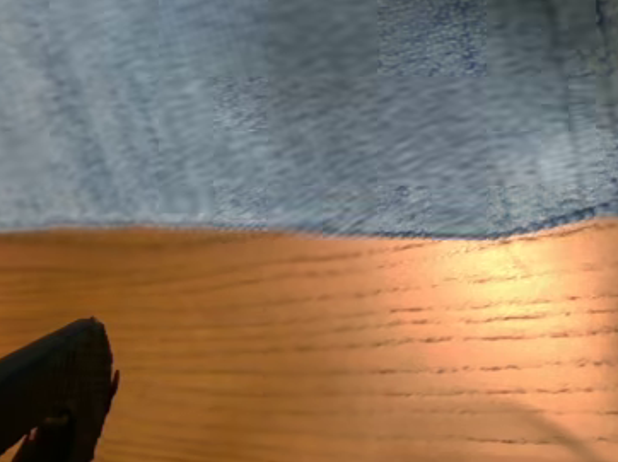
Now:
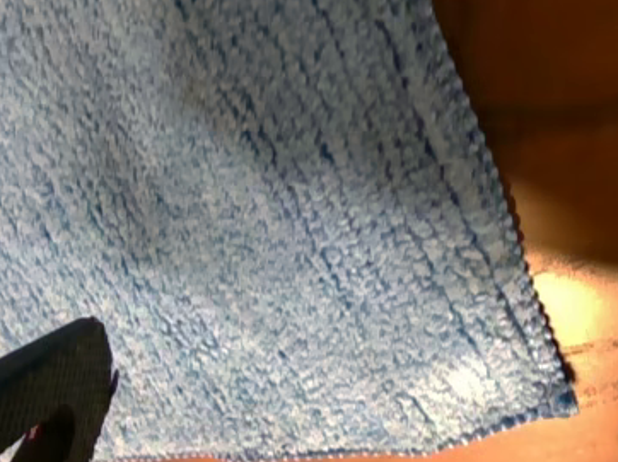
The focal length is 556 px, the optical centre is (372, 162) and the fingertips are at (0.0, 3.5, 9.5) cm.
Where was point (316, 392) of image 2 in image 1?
[408, 165]
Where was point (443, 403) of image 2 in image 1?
[524, 185]
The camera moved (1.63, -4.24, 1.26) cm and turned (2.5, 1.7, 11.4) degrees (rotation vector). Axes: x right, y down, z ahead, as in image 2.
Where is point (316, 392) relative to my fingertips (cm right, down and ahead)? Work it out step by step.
Match in image 1: (408, 165)
Lens distortion: small
With the camera's turn undone = (408, 165) rotated by (-2.5, -1.7, -11.4) degrees = (394, 184)
Disparity in y = 184 − 392 = -208 px
Pixels from centre = 184 − 162 = 22 px
Depth = (focal length × move down − pixels from centre × move ahead) ÷ disparity = (556 × (-4.24) − 22 × 1.26) ÷ (-208) = (-2357.44 − 27.72) ÷ (-208) = -2385.16 ÷ (-208) = 11.5 cm
Right of the camera = (x − centre x) × depth ÷ focal length = (316 − 372) × 11.5 ÷ 556 = -1.2 cm
Down from the camera = (y − centre y) × depth ÷ focal length = (392 − 162) × 11.5 ÷ 556 = 4.8 cm
From the fingertips = (right, down, depth) − fingertips = (-1.2, 4.8, 11.5) − (0.0, 3.5, 9.5) = (-1.2, 1.3, 2.0) cm
Between the fingers? no
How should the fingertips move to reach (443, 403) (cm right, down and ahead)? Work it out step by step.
Match in image 1: (524, 185)
Lens distortion: small
With the camera's turn undone = (524, 185) rotated by (-2.5, -1.7, -11.4) degrees = (511, 180)
Disparity in y = 180 − 403 = -223 px
Pixels from centre = 180 − 162 = 18 px
Depth = (focal length × move down − pixels from centre × move ahead) ÷ disparity = (556 × (-4.24) − 18 × 1.26) ÷ (-223) = (-2357.44 − 22.68) ÷ (-223) = -2380.12 ÷ (-223) = 10.7 cm
Right of the camera = (x − centre x) × depth ÷ focal length = (443 − 372) × 10.7 ÷ 556 = 1.4 cm
Down from the camera = (y − centre y) × depth ÷ focal length = (403 − 162) × 10.7 ÷ 556 = 4.6 cm
From the fingertips = (right, down, depth) − fingertips = (1.4, 4.6, 10.7) − (0.0, 3.5, 9.5) = (1.4, 1.1, 1.2) cm
Between the fingers? maybe
